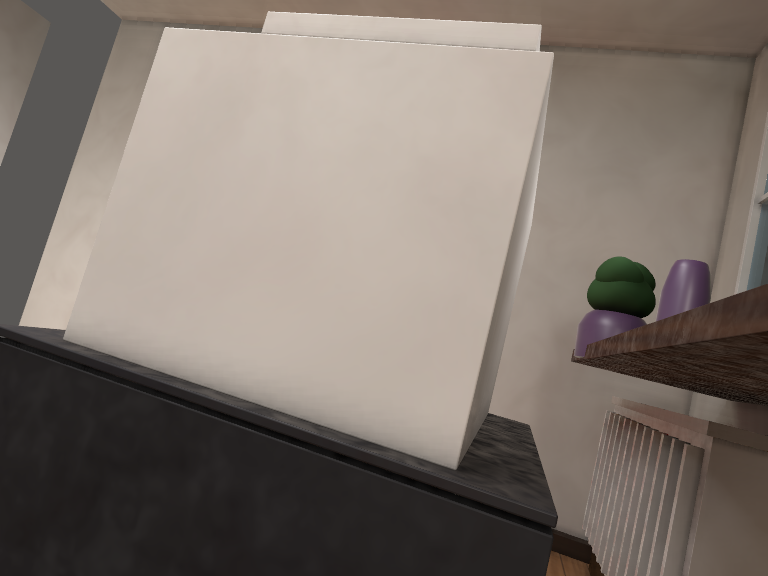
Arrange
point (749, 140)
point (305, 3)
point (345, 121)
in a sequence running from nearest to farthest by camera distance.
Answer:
point (345, 121) < point (749, 140) < point (305, 3)

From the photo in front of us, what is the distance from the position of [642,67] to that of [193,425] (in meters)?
3.377

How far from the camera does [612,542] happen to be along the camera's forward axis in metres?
1.911

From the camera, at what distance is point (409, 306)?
1.406ft

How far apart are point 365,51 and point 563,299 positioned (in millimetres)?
2570

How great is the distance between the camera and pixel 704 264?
1.121 m

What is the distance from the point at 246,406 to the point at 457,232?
0.251m

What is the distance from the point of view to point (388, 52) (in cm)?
47.8

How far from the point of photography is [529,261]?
2.883 metres

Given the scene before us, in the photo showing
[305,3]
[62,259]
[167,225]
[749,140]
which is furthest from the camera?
[62,259]

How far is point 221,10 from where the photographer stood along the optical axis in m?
3.623

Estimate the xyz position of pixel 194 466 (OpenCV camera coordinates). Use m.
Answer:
(-0.171, 0.161, 0.425)

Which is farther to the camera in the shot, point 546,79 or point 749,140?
point 749,140

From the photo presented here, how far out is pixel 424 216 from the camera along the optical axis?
43.9 cm

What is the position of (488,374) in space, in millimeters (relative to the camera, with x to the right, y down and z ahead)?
(126, 105, 571)

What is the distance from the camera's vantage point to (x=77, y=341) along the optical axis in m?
0.520

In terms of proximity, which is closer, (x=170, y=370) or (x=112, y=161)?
(x=170, y=370)

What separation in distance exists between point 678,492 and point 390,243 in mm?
1358

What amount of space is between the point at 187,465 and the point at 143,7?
458.4 centimetres

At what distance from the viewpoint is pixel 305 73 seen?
50.0cm

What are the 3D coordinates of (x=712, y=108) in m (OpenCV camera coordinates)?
(1.920, -1.049, 2.757)

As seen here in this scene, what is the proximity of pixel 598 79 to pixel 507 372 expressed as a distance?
1917 millimetres
